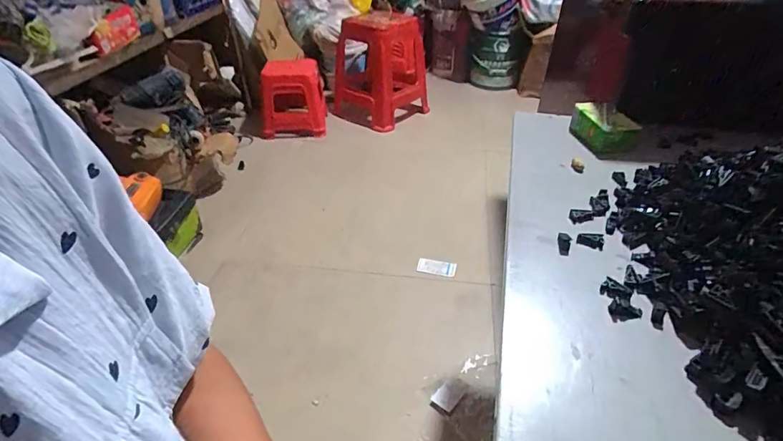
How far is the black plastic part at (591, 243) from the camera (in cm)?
52.0
